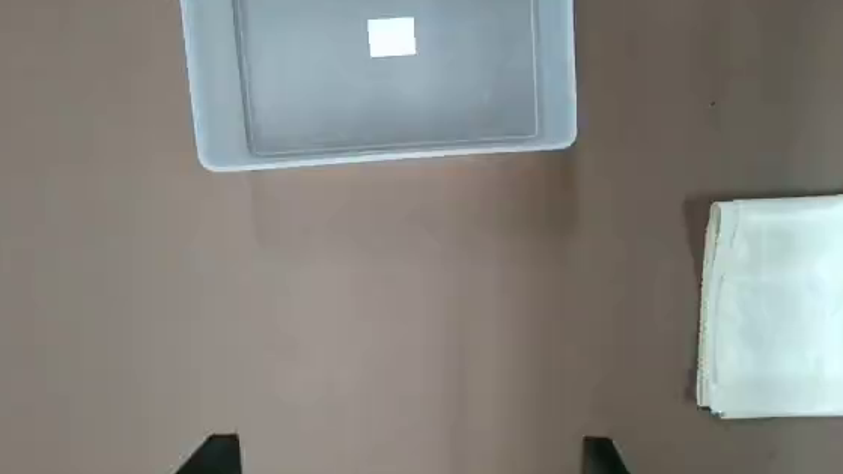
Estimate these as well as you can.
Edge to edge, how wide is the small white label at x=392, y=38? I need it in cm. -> 4.5 centimeters
